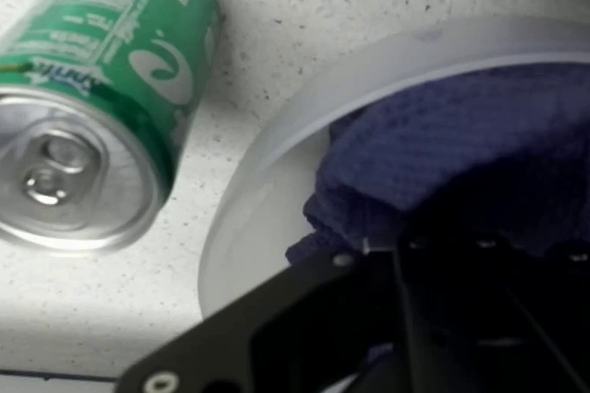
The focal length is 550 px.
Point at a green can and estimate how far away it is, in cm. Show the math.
Pixel: (85, 71)
Opposite edges: (15, 24), (173, 184)
Size in the image = √((173 - 15)² + (184 - 24)²) = 225 px
Actual size ≈ 5.5 cm
Depth = focal length × actual size / size in the image = 550 × 5.5 / 225 = 13.4 cm
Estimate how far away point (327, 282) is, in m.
0.11
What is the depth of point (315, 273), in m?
0.12
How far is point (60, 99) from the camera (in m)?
0.12
